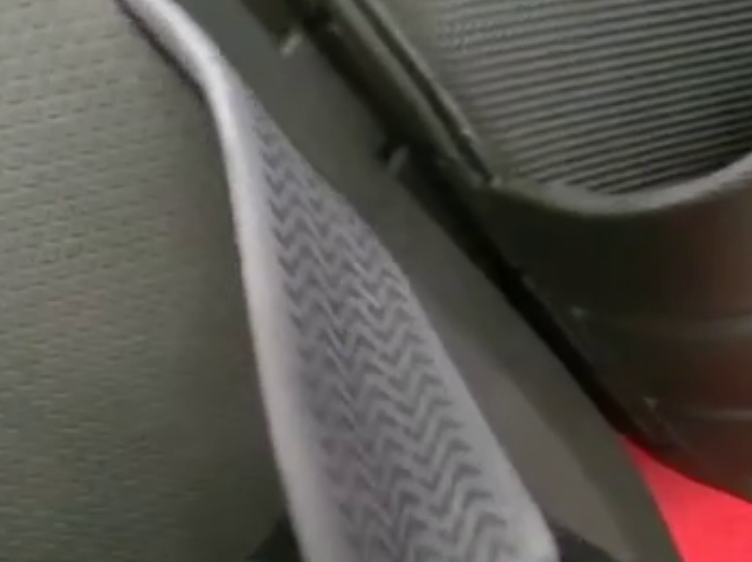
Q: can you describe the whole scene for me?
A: it's a blurry close-up of dark olive, molded surfaces, with a textured one on the left and a curved one with a ribbed inside on the right. a grey strip with a zigzag pattern cuts across in front of them. a bit of bright red surface shows in the bottom right corner.
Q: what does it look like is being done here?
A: it looks like a gripper is reaching in close to handle some dark olive, molded items that might be footwear.
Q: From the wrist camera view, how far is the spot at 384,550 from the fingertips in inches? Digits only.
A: 1.6
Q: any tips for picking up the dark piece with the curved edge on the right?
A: close gently on its curved rim and check that the grip is steady before lifting.
